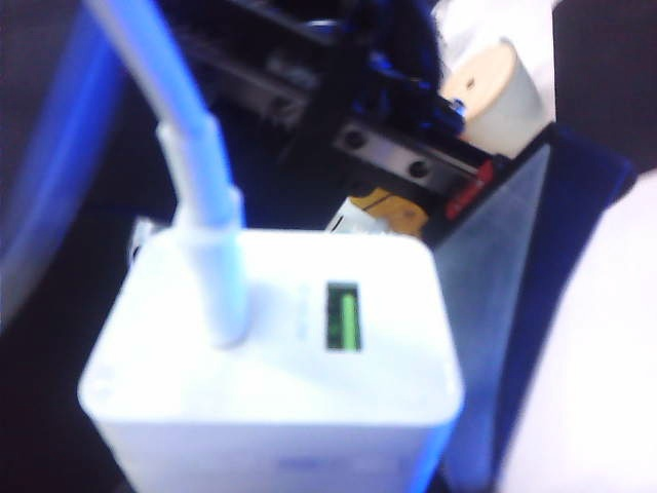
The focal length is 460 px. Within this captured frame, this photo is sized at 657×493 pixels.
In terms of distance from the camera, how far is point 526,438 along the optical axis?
352mm

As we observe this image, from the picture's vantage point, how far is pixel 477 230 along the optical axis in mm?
114

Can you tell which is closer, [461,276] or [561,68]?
[461,276]

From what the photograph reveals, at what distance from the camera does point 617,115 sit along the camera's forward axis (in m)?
0.421

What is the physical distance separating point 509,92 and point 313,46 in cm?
39.6

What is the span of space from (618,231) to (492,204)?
0.318 m

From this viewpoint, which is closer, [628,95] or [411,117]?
[411,117]

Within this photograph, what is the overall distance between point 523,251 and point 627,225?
32.8 cm

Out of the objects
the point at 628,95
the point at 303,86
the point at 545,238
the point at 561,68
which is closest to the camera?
the point at 545,238

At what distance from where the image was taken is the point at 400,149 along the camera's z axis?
130 millimetres

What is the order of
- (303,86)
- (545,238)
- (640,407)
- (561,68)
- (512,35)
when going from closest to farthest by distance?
(545,238) → (303,86) → (640,407) → (561,68) → (512,35)

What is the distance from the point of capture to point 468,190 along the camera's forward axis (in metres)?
0.124

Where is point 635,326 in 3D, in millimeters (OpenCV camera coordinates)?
(210, 55, 329)

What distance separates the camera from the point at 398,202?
1.523 ft

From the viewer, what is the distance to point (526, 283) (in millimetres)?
97

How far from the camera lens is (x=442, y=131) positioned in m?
0.135

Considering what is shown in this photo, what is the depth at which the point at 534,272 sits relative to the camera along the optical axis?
0.098 metres

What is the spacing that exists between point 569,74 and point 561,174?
46.8 centimetres

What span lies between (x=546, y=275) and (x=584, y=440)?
0.284m

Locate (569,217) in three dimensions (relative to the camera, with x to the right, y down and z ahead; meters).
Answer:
(0.051, -0.007, 0.102)

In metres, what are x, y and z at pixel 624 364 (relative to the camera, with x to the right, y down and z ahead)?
(0.198, 0.080, 0.323)

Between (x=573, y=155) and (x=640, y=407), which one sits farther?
(x=640, y=407)

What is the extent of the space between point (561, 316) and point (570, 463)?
0.362 feet
